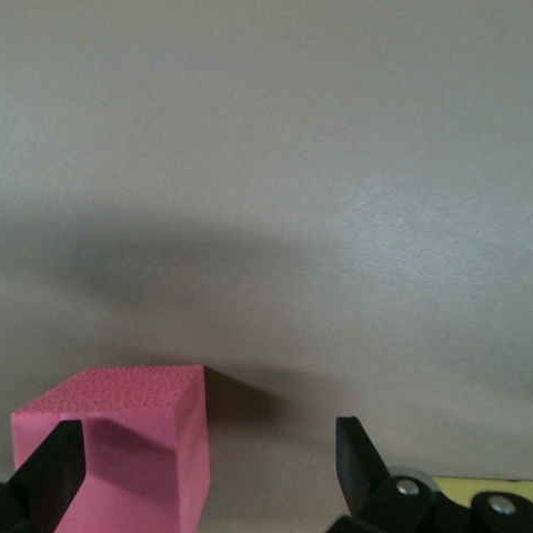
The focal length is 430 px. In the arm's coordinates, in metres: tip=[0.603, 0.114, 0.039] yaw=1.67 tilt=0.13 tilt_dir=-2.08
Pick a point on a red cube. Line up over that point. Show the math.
Red cube: at (121, 444)
Going straight down, the gripper lands at: (224, 390)
Offset right in the image ≈ -0.028 m
Offset up in the image ≈ 0.001 m
Image right, in the arm's axes = (cos(yaw), sin(yaw)) = (cos(1.67), sin(1.67)) = (-0.099, 0.995)
Image up, in the arm's axes = (-sin(yaw), cos(yaw)) = (-0.995, -0.099)
Move = offset right × image right + offset up × image up = -0.028 × (-0.099, 0.995) + 0.001 × (-0.995, -0.099) = (0.002, -0.028) m
New position = tip + move = (0.603, 0.114) + (0.002, -0.028) = (0.605, 0.086) m
Length of the move = √(0.002² + (-0.028)²) = 0.028 m
Lined up already (within 0.02 m)? 0.028 ≥ 0.02, so no
